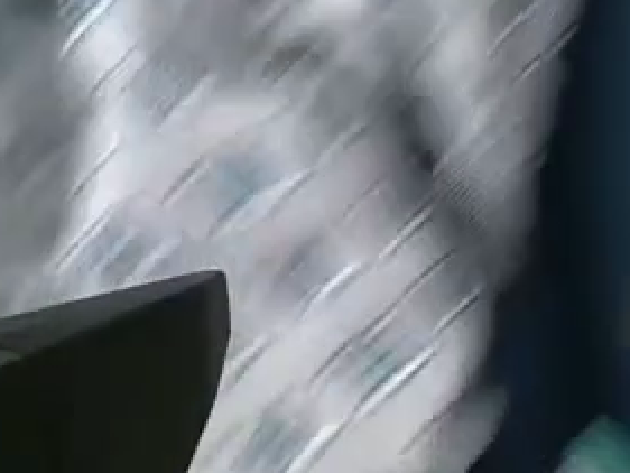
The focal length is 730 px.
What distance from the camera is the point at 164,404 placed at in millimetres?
94

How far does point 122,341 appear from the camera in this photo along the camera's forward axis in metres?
0.08

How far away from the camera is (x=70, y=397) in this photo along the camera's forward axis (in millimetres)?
74

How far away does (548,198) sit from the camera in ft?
0.97

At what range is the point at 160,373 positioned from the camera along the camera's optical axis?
3.63 inches

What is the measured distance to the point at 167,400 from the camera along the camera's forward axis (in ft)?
0.31

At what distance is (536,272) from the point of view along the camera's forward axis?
29.3 cm

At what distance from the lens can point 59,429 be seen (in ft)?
0.24

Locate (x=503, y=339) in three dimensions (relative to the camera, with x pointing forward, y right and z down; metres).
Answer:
(0.286, 0.075, 0.040)

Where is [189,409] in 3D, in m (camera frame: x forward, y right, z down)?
(0.100, -0.017, 0.023)

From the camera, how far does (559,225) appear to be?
289 millimetres
